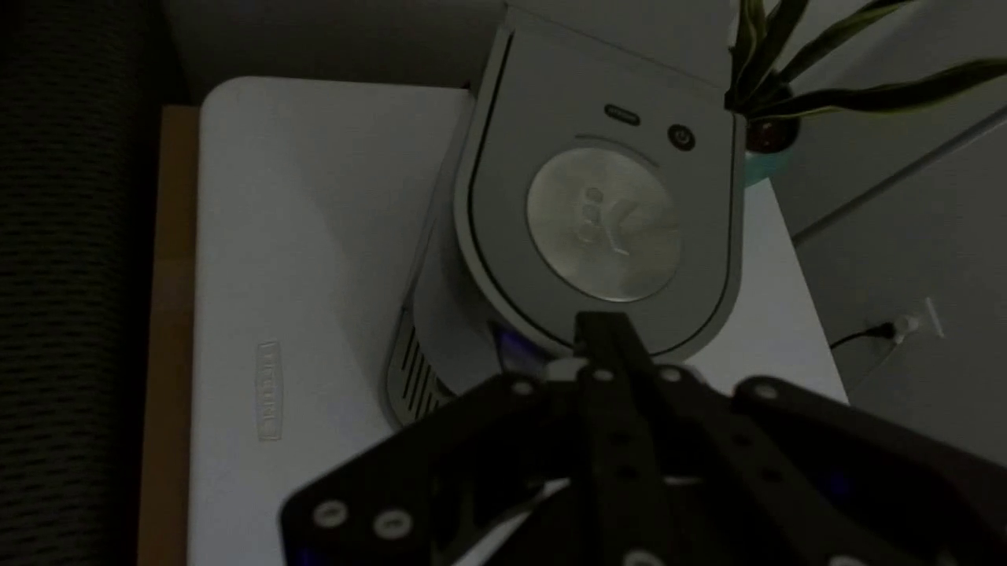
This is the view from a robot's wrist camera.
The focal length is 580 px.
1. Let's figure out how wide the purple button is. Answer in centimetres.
Not in frame.
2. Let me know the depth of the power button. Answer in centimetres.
23.5 cm.
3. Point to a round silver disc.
x=606, y=224
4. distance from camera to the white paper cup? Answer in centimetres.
Not in the image.
